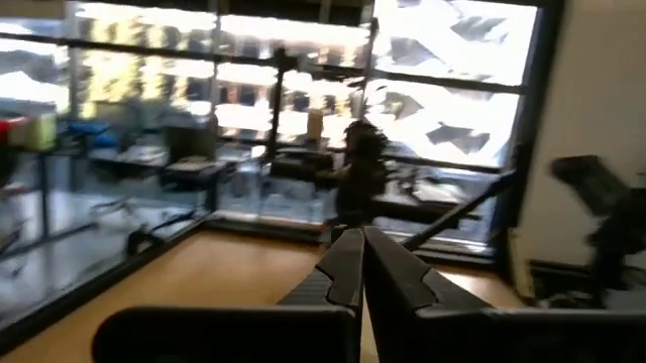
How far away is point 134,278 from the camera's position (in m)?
0.56

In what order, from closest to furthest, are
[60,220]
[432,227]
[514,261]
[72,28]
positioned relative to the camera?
[514,261] → [432,227] → [60,220] → [72,28]

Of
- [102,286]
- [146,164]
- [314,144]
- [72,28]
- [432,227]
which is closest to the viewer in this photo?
[102,286]

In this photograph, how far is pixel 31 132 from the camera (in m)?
1.77

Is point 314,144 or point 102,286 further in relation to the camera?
point 314,144

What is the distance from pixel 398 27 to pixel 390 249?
3.08m

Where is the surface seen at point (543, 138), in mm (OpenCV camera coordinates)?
(522, -111, 779)

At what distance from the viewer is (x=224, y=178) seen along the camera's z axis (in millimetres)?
2177

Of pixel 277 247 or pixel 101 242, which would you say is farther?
pixel 101 242

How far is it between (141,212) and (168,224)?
0.38m

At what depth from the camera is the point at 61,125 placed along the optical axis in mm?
2011

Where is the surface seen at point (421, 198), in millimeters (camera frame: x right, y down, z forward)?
(314, 44, 1077)

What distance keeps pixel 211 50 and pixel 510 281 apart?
3.08m

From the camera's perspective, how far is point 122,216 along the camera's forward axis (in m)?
2.71

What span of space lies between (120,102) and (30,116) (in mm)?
1389

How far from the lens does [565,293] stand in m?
0.75

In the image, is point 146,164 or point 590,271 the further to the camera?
point 146,164

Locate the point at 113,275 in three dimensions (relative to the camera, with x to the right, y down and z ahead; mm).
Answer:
(-351, 150, 535)

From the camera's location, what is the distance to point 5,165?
229.8cm

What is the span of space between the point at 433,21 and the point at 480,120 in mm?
982

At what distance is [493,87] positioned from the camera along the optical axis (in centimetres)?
293.8

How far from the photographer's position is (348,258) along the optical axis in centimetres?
7.8

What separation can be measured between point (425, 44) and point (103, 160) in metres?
2.55
